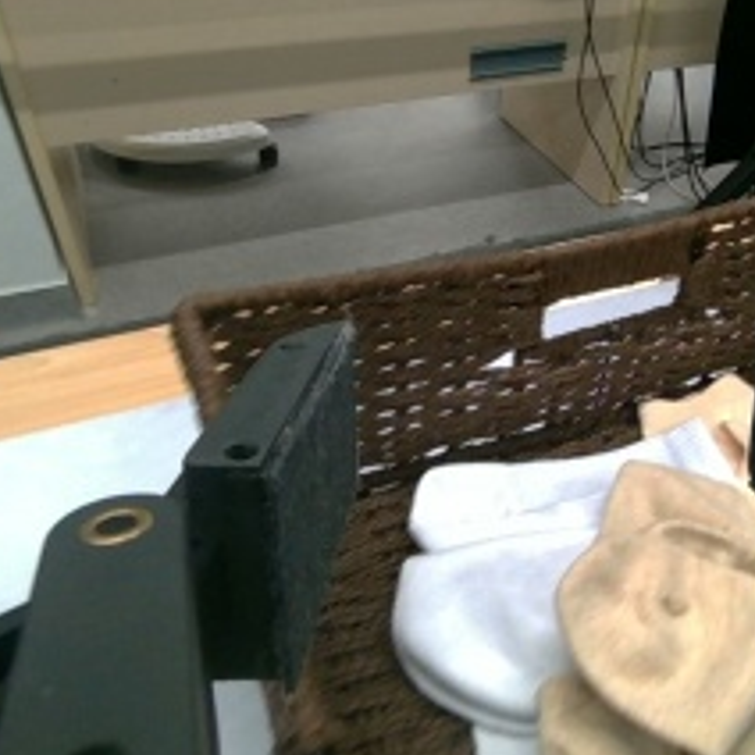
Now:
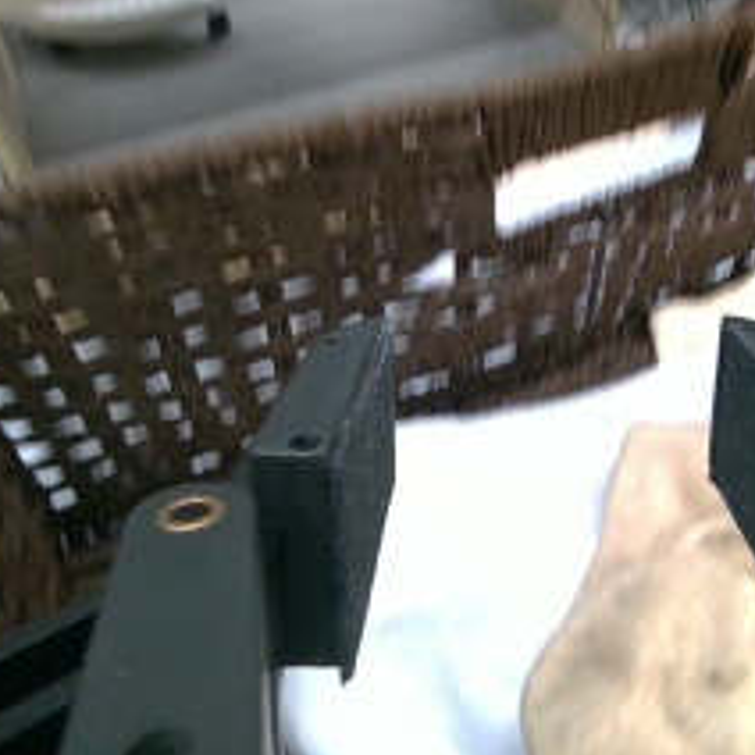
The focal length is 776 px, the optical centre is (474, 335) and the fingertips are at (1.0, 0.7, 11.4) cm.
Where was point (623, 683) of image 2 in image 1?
[614, 597]
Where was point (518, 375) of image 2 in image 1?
[545, 442]
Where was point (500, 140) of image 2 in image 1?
[551, 283]
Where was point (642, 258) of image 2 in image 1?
[635, 368]
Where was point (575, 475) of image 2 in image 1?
[582, 496]
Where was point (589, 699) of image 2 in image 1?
[594, 601]
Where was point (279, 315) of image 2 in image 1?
[404, 380]
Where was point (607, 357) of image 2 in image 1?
[607, 435]
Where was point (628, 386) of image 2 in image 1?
[623, 449]
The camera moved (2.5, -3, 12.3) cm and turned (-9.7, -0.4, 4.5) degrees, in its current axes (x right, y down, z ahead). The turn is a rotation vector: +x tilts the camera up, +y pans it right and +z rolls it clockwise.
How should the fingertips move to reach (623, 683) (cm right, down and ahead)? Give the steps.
In image 1: (614, 597)
Lens distortion: small
Corrected for the turn = (614, 597) rotated by (9.7, 0.4, -4.5) degrees = (628, 446)
Shift in y = 446 − 683 = -237 px
Pixels from centre = 446 − 335 = 111 px
Depth = (focal length × move down − pixels from centre × move ahead) ÷ shift = (776 × (-3) − 111 × 12.3) ÷ (-237) = (-2328 − 1365.3) ÷ (-237) = -3693.3 ÷ (-237) = 15.6 cm
Right of the camera = (x − centre x) × depth ÷ focal length = (623 − 474) × 15.6 ÷ 776 = 3.0 cm
Down from the camera = (y − centre y) × depth ÷ focal length = (683 − 335) × 15.6 ÷ 776 = 7.0 cm
From the fingertips = (right, down, depth) − fingertips = (3.0, 7.0, 15.6) − (1.0, 0.7, 11.4) = (2.0, 6.3, 4.2) cm
Is that point where the fingertips would close? no
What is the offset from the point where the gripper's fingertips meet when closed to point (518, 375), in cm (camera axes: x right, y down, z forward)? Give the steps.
In image 1: (545, 442)
Lens distortion: small
Corrected for the turn = (545, 442) rotated by (9.7, 0.4, -4.5) degrees = (553, 304)
Shift in y = 304 − 375 = -71 px
Pixels from centre = 304 − 335 = -31 px
Depth = (focal length × move down − pixels from centre × move ahead) ÷ shift = (776 × (-3) − (-31) × 12.3) ÷ (-71) = (-2328 − (-381.3)) ÷ (-71) = -1946.7 ÷ (-71) = 27.4 cm
Right of the camera = (x − centre x) × depth ÷ focal length = (518 − 474) × 27.4 ÷ 776 = 1.6 cm
Down from the camera = (y − centre y) × depth ÷ focal length = (375 − 335) × 27.4 ÷ 776 = 1.4 cm
From the fingertips = (right, down, depth) − fingertips = (1.6, 1.4, 27.4) − (1.0, 0.7, 11.4) = (0.6, 0.7, 16.0) cm
Is that point where the fingertips would close? no
